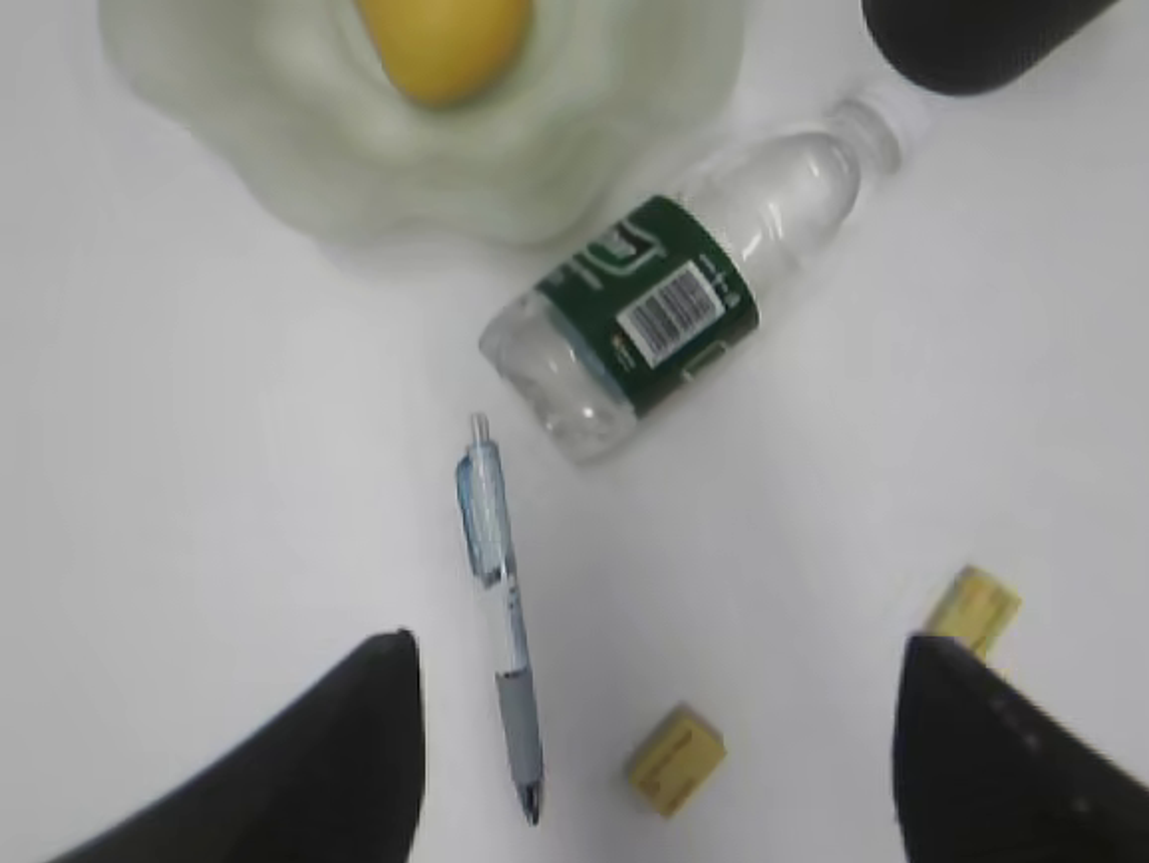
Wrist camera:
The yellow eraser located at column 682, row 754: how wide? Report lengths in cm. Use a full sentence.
The yellow eraser located at column 682, row 754 measures 2.4 cm across.
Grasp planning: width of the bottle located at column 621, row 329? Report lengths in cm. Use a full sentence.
The bottle located at column 621, row 329 is approximately 5.0 cm in width.
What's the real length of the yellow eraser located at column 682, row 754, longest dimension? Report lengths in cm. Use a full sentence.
The longest measurement of the yellow eraser located at column 682, row 754 is around 3.3 cm.
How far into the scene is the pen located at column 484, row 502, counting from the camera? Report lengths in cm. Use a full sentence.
From the lens, the pen located at column 484, row 502 is about 34.8 cm away.
